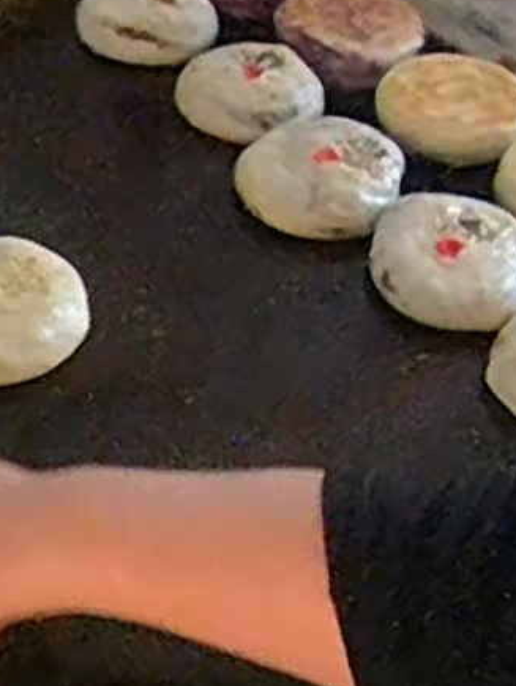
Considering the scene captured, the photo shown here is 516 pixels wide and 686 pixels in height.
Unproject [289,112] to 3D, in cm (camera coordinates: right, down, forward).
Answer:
(2.1, -15.7, 73.3)

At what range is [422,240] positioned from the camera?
2.094 ft

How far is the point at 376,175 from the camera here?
677 mm

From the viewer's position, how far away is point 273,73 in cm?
75.3

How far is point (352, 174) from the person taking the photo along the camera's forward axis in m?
0.673

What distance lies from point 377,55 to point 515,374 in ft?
0.994

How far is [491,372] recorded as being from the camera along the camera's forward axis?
0.589m

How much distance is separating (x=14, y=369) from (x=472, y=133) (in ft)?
1.165

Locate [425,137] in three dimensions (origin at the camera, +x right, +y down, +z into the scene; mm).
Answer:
(111, -136, 721)

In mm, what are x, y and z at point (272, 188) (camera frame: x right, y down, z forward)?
(8, -97, 672)

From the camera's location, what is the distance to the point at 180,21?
785mm

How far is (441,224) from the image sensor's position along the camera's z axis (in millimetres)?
647

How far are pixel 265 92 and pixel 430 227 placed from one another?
0.171 metres

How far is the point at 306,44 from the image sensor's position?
78.1 centimetres

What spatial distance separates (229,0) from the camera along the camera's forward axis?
82.2 centimetres
